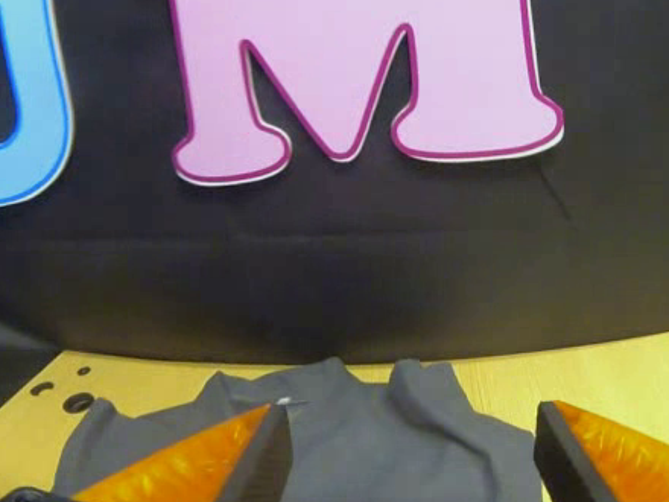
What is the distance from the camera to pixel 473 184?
0.436 metres

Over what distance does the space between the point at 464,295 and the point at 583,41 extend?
0.331 metres

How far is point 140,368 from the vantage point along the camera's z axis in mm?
711

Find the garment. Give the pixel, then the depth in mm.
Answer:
[380,467], 459 mm

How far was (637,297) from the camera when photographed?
50.9 centimetres

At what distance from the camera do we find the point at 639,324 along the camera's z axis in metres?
0.541

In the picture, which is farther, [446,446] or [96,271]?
[96,271]

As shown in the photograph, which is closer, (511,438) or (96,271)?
(511,438)

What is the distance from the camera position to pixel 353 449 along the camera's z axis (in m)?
0.497

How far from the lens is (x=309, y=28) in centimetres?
36.2

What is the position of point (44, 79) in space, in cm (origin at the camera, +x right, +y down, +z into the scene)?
(-30.8, -18.7, 41.2)

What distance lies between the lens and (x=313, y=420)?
21.78 inches

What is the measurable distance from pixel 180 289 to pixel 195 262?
6.4 cm

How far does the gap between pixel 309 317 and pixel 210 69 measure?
342 millimetres

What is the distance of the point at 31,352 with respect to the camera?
2.480ft

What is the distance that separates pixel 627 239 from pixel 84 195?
603mm

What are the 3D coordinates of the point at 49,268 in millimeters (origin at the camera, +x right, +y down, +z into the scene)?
(-399, 37, 599)

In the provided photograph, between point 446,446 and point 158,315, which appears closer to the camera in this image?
point 446,446
